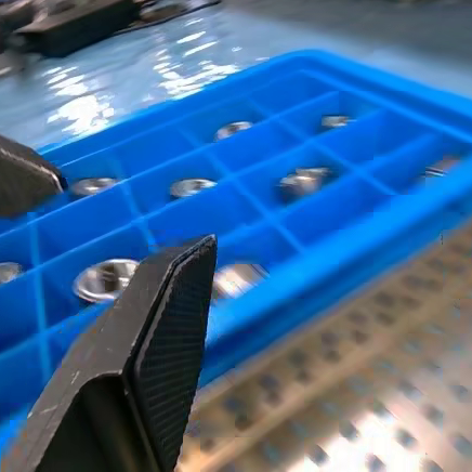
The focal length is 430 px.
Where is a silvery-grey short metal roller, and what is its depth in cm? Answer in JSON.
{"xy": [4, 179], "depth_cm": 12.8}
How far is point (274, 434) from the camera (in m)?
0.162
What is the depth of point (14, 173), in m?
0.127
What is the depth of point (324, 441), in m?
0.158
